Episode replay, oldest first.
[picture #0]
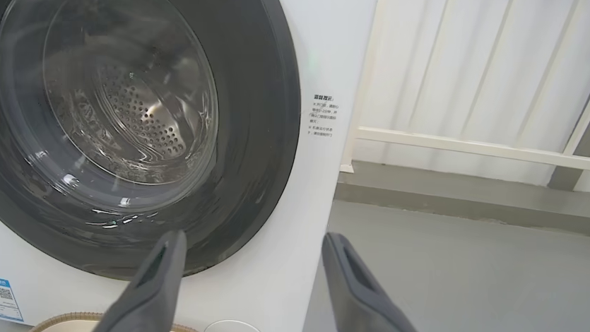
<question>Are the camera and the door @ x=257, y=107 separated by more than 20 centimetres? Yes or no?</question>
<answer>Yes.</answer>
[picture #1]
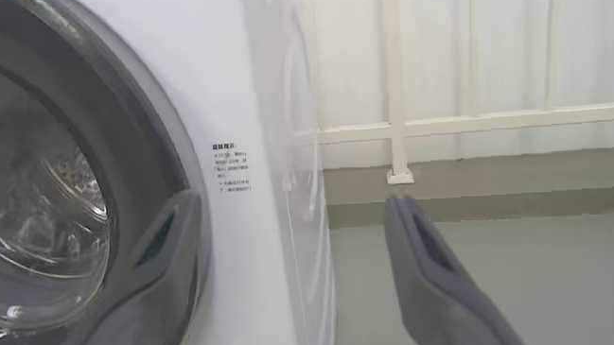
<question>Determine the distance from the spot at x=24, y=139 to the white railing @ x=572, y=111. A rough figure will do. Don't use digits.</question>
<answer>One hundred twenty centimetres.</answer>
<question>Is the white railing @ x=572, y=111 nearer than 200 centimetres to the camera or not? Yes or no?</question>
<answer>Yes.</answer>
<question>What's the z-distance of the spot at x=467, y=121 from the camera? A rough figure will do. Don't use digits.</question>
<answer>One hundred twenty-one centimetres.</answer>
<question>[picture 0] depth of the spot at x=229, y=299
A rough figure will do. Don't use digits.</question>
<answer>Fifty-two centimetres.</answer>
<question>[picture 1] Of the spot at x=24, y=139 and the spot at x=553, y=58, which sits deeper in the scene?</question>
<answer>The spot at x=553, y=58.</answer>
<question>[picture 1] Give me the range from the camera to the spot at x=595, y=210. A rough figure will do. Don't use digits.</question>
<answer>One hundred twenty centimetres.</answer>
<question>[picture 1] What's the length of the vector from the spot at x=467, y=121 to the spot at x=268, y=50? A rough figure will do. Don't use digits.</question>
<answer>Ninety-one centimetres.</answer>
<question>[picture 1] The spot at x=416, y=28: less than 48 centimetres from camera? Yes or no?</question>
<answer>No.</answer>
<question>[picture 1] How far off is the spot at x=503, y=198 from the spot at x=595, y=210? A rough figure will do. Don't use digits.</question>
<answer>Twenty-two centimetres.</answer>
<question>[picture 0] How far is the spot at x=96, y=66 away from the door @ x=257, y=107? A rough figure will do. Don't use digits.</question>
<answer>Twenty-four centimetres.</answer>
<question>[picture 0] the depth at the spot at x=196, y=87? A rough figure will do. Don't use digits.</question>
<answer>Forty-four centimetres.</answer>
